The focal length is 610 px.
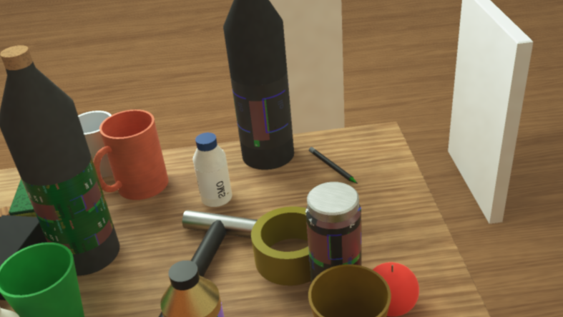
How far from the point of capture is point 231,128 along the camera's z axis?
285.1 cm

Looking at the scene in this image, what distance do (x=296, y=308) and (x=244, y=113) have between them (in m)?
0.327

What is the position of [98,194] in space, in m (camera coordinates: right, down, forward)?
(-0.238, 0.047, 0.797)

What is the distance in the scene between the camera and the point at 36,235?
2.833 feet

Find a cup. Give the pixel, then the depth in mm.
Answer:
[51,305], 691 mm

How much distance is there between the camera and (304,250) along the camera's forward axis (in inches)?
30.15

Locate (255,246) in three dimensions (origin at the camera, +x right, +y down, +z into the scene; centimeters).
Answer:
(-3.3, 11.2, 77.8)

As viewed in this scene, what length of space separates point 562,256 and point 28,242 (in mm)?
1757

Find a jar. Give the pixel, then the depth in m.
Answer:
(333, 227), 0.668 m

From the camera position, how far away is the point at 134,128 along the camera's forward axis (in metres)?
0.972

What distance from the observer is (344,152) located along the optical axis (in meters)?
1.014

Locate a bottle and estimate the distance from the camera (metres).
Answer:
[192,308], 0.625 metres

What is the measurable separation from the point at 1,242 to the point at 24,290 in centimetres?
12.9

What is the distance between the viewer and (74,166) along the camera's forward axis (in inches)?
29.38

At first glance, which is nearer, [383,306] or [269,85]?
[383,306]

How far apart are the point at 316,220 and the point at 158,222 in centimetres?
32.2

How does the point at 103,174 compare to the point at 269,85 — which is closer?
the point at 269,85

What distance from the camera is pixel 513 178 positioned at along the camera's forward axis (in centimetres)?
238.0

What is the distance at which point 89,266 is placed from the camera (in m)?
0.823

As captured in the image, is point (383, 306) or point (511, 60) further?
point (511, 60)
